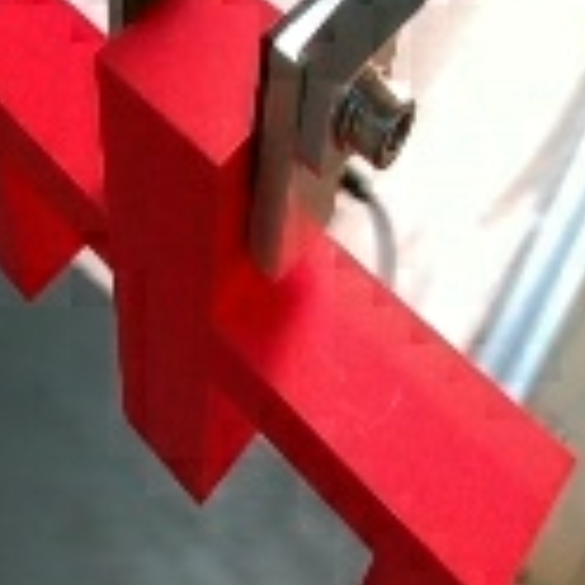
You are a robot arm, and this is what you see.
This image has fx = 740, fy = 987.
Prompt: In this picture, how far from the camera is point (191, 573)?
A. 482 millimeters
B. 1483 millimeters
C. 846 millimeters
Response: A. 482 millimeters

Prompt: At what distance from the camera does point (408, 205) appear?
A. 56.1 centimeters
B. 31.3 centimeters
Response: A. 56.1 centimeters

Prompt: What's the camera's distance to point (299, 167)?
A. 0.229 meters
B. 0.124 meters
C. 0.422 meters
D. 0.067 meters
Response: B. 0.124 meters

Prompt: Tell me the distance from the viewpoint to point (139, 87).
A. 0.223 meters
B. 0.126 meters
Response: B. 0.126 meters

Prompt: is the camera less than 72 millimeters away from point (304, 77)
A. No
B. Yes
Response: A. No

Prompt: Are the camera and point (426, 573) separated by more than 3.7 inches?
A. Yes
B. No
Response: A. Yes

